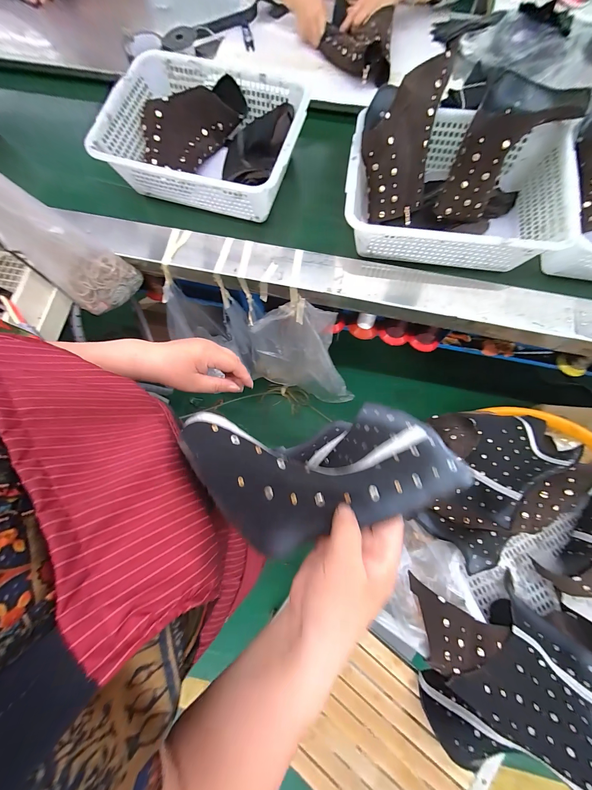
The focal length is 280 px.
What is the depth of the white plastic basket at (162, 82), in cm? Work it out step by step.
Edge pixels: (99, 111), (290, 159)
Real size ≈ 41.9 cm
Size in the image = √((290 − 99)² + (159 − 111)²) = 197 px
Depth = focal length × real size / size in the image = 280 × 41.9 / 197 = 59.6 cm
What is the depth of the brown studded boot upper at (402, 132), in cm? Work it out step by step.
Edge pixels: (456, 42), (372, 223)
Real size ≈ 39.6 cm
Size in the image = √((456 − 372)² + (223 − 42)²) = 200 px
Depth = focal length × real size / size in the image = 280 × 39.6 / 200 = 55.4 cm
